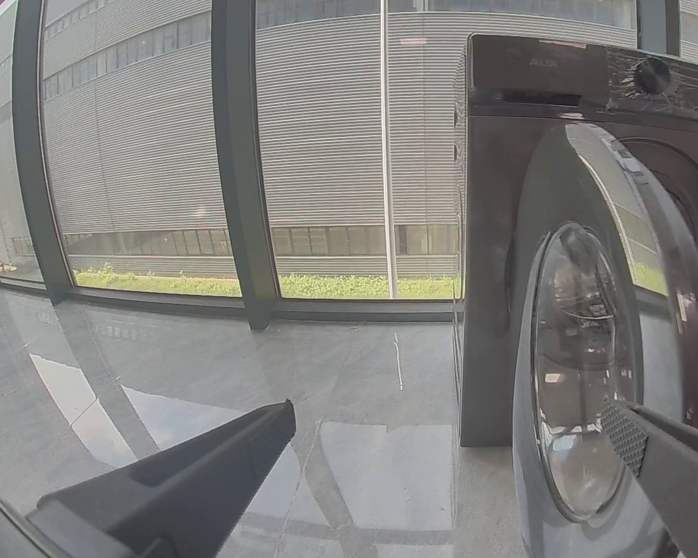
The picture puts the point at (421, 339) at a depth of 114.8 cm.
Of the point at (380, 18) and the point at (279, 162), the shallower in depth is the point at (380, 18).
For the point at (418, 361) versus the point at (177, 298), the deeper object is the point at (177, 298).
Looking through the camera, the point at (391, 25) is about 90.6 cm away.
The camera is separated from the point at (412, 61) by 94.0 cm.
